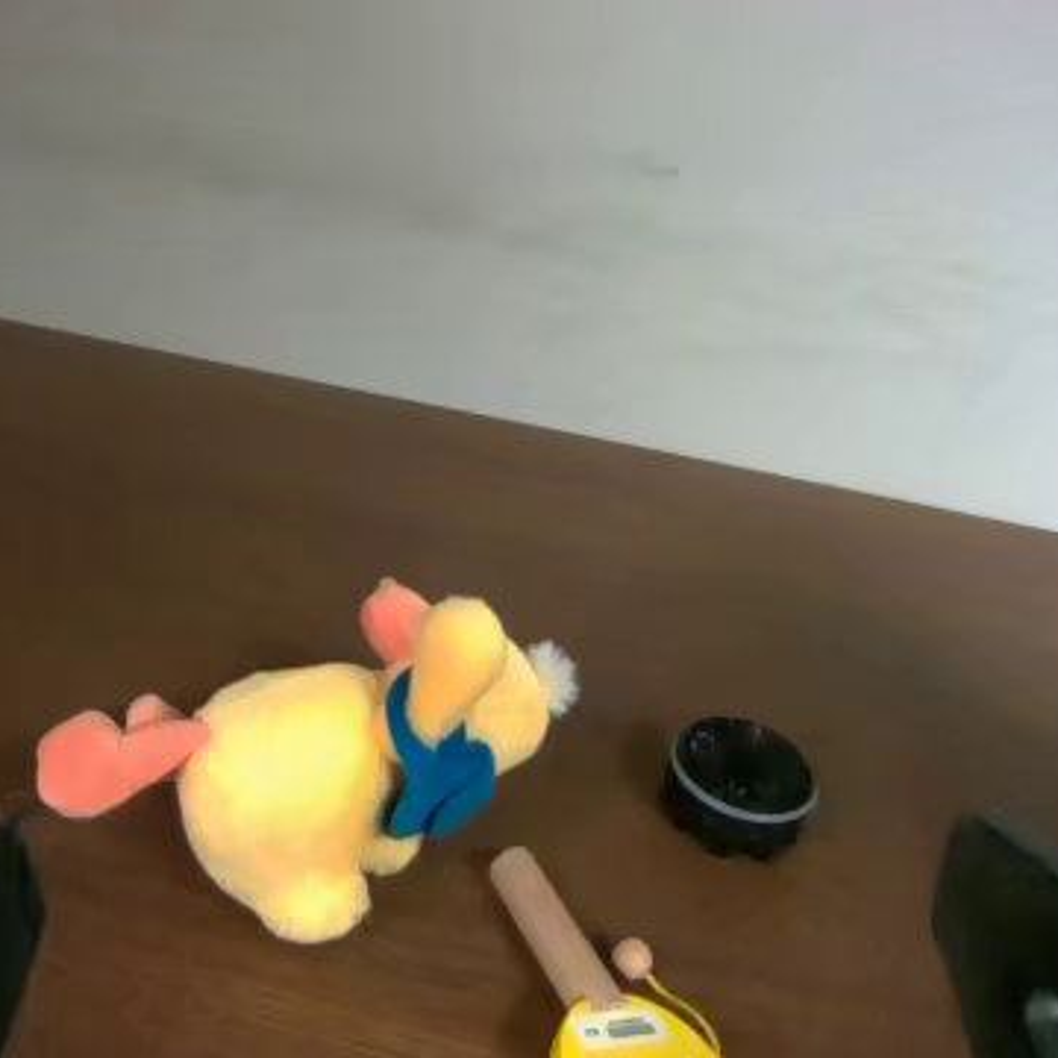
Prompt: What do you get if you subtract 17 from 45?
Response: Subtracting 17 from 45 gives 28.

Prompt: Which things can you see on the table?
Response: Plush toy, black round cup-like object, yellow paddle toy

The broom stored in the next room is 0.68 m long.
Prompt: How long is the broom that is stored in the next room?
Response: 0.68 m

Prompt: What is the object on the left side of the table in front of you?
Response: A yellow stuffed animal

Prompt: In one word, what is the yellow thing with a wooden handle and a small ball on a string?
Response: Paddle

Prompt: Exceeds 12 centimeters in width: the black round cap at (742, 786)?
Response: No

